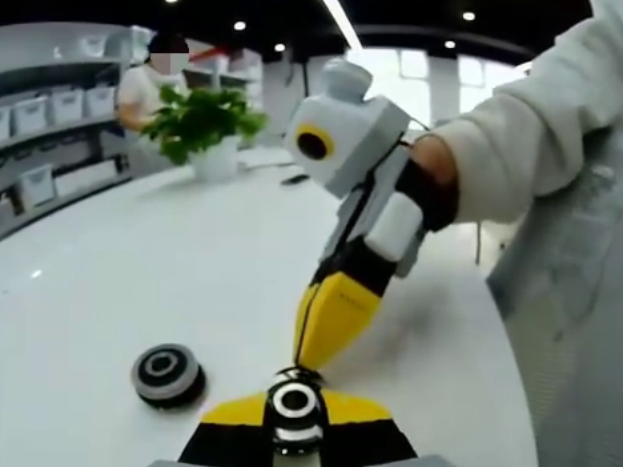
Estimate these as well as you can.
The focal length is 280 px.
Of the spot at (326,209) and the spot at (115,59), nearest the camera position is the spot at (326,209).
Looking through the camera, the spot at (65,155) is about 1.8 m away.
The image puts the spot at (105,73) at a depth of 1.8 m.
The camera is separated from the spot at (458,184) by 0.2 m.
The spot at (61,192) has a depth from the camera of 1.6 m.
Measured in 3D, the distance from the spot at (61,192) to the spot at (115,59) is 1.2 m.
